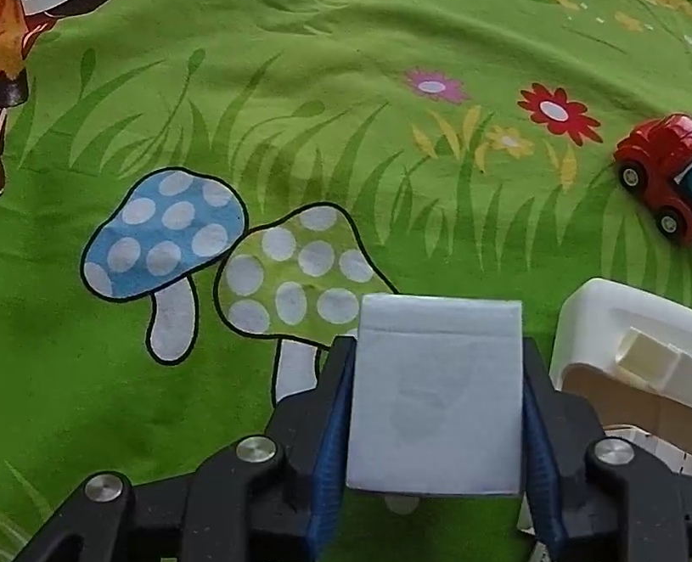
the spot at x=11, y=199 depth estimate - 15 cm
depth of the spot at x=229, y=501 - 7 cm
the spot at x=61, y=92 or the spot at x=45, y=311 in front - the spot at x=45, y=311
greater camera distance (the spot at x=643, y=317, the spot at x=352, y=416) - the spot at x=643, y=317
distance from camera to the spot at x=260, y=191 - 17 cm
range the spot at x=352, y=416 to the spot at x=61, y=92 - 16 cm
